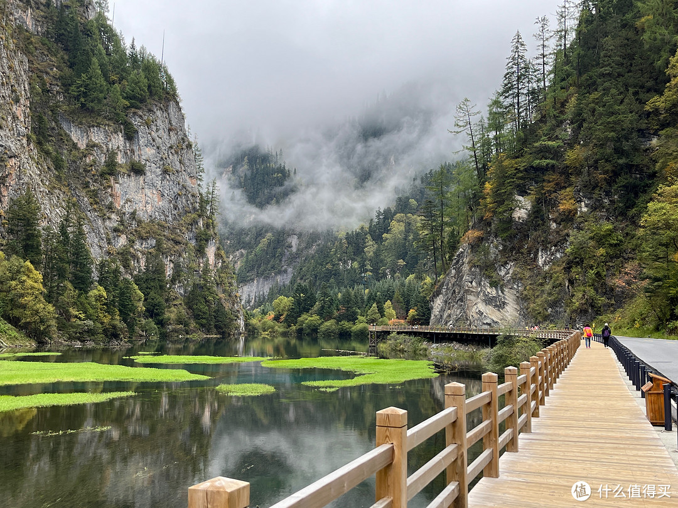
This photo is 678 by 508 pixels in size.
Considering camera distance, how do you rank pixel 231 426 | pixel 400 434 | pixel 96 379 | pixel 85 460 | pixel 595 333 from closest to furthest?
1. pixel 400 434
2. pixel 85 460
3. pixel 231 426
4. pixel 96 379
5. pixel 595 333

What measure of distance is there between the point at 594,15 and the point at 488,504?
8460 centimetres

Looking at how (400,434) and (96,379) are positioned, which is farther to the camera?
(96,379)

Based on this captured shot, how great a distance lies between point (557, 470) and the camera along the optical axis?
288 inches

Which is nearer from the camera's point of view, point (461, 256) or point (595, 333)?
point (595, 333)

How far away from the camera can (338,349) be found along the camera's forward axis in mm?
74562

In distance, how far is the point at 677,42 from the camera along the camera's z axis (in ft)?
173

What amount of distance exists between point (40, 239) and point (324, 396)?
68510mm

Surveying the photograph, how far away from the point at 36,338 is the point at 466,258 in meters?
62.0

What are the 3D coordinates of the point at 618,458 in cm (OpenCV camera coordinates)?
(456, 334, 796)

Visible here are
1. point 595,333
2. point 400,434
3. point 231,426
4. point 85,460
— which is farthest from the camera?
point 595,333

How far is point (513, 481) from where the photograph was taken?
6.75m

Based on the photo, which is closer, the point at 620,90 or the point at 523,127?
the point at 620,90

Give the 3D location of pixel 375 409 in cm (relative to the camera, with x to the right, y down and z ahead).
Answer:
(195, 840, 2634)

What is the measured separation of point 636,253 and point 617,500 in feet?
168

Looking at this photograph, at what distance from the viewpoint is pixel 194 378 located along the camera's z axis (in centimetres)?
3722

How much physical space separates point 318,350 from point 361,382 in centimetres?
3620

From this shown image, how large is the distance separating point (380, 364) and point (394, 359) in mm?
6239

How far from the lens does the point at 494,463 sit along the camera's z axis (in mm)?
7051

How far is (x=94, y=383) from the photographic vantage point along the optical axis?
109 feet

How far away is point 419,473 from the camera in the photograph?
440 cm

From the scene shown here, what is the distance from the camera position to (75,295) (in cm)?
7894

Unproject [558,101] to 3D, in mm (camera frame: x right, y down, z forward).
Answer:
(31551, -21982, 70062)
